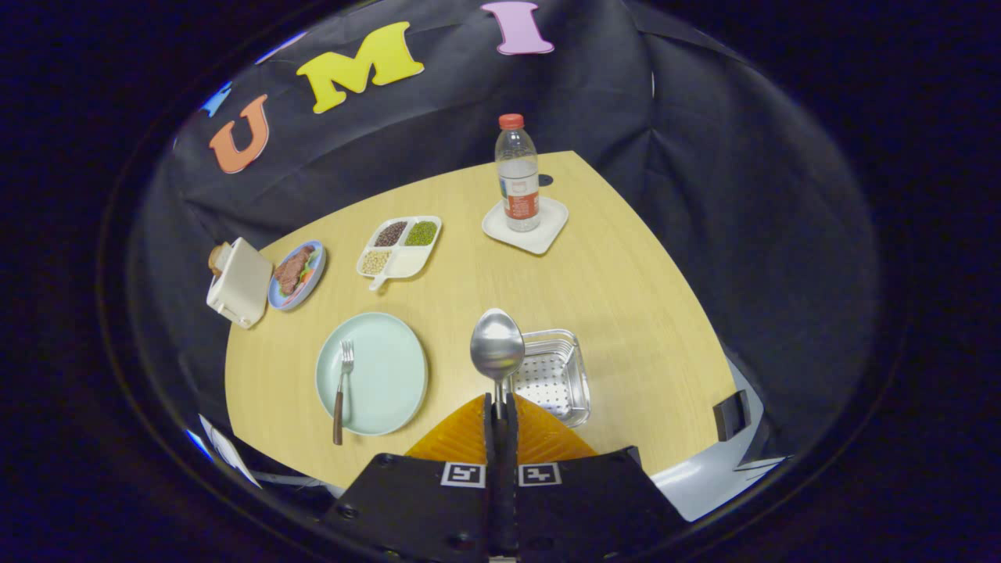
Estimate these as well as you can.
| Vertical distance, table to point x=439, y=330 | 0 centimeters |
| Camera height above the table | 32 centimeters |
